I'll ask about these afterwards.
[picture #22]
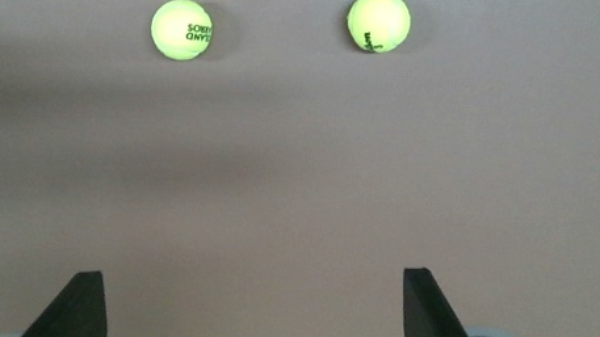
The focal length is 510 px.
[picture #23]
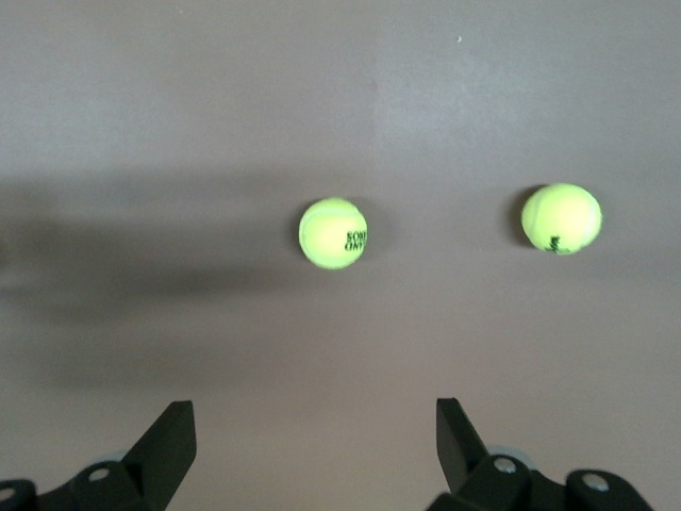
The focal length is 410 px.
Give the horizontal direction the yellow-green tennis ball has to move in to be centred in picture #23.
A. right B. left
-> B. left
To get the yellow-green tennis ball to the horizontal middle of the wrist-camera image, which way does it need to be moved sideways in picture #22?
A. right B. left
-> A. right
